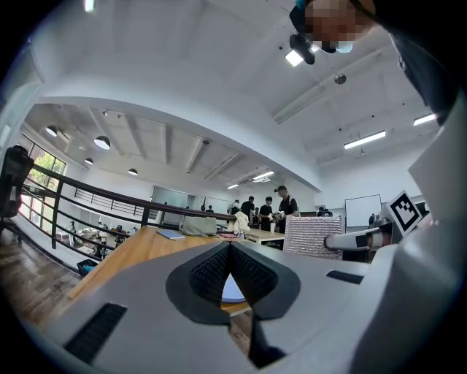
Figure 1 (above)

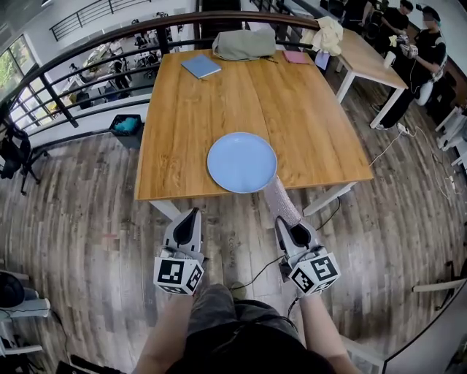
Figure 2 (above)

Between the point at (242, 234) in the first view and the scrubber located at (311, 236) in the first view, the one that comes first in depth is the scrubber located at (311, 236) in the first view.
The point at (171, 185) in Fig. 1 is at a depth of 15.4 feet.
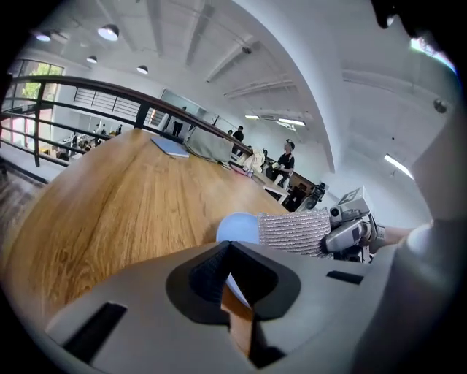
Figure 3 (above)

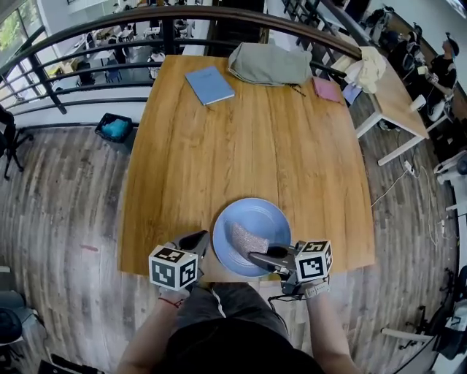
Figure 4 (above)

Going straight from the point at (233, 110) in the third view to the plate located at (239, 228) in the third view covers 19.6 feet.
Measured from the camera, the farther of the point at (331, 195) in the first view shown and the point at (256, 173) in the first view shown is the point at (256, 173) in the first view shown.
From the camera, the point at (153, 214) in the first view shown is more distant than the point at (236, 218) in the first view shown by 8.5 feet.
